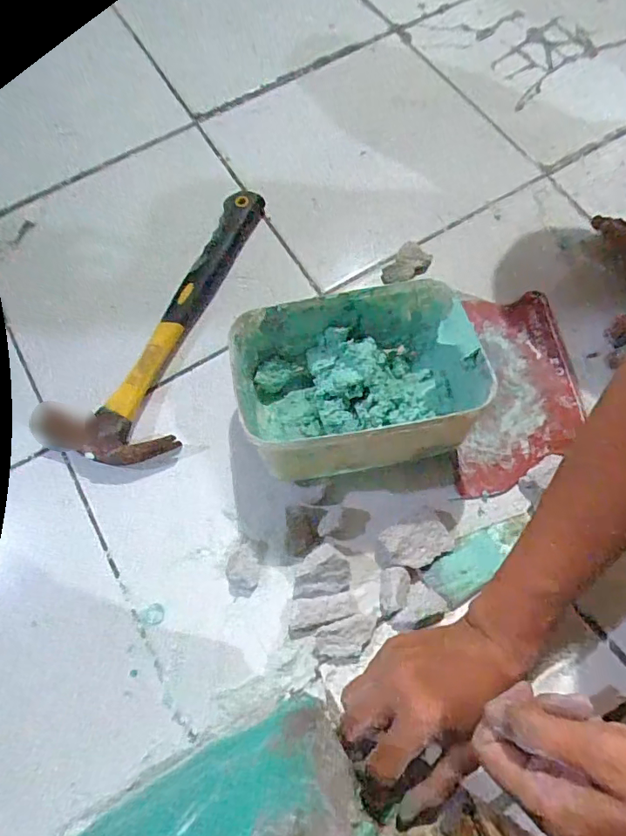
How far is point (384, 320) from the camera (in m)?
0.399
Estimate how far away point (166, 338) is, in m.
0.492
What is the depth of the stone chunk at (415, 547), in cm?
41.6
